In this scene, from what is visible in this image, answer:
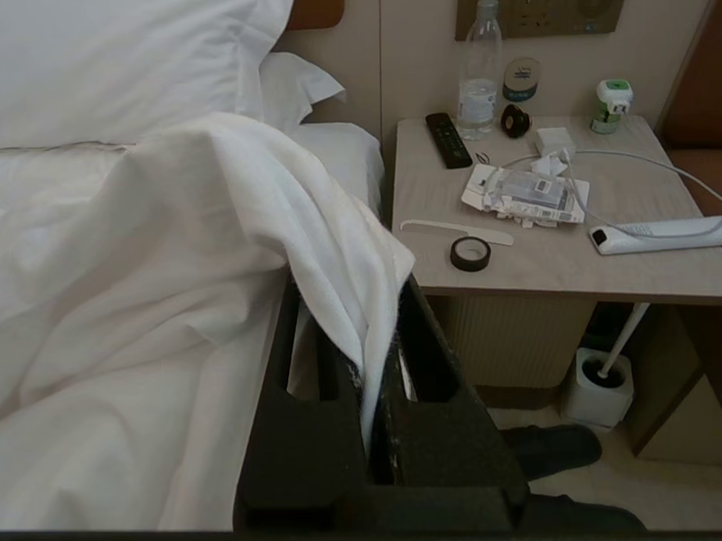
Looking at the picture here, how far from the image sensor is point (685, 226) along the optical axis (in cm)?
77.7

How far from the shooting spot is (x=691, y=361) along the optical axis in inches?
35.29

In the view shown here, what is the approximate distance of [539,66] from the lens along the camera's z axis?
97.5 centimetres

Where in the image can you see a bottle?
(479, 69)

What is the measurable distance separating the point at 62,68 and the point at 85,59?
39mm

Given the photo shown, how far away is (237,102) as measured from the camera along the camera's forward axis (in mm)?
693

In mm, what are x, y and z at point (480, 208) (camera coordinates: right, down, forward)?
(187, -101, 832)

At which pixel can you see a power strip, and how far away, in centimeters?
(668, 236), 76.5 centimeters

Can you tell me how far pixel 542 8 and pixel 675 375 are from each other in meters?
0.69

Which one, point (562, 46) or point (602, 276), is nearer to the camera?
point (602, 276)

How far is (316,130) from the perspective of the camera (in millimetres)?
931

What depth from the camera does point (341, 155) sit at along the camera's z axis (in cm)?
87.1

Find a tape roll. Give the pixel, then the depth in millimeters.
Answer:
(471,253), 765 millimeters

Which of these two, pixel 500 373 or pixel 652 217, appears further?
pixel 500 373

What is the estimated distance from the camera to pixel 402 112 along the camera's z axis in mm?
1060

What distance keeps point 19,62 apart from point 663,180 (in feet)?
3.34

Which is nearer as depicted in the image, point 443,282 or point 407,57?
point 443,282

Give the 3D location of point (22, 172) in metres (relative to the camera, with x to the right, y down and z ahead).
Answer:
(-0.513, -0.148, 0.711)

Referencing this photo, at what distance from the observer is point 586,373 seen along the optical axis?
3.574ft

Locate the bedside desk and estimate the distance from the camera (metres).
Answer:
[561,261], 0.760 metres

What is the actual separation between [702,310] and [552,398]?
404 mm

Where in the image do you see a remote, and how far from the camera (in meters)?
(448, 140), 0.973 meters
